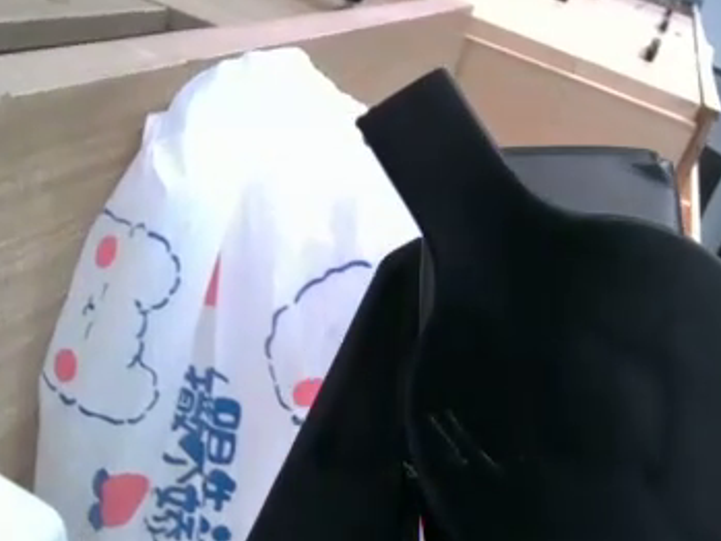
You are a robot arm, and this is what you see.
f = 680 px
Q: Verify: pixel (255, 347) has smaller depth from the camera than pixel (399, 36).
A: yes
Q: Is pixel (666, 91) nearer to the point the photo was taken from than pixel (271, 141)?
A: no
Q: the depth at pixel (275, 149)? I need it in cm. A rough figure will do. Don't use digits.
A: twenty-five centimetres
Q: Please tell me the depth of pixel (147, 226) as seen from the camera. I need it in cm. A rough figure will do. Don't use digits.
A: twenty-five centimetres
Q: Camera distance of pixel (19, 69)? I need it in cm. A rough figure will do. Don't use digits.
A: twenty-three centimetres
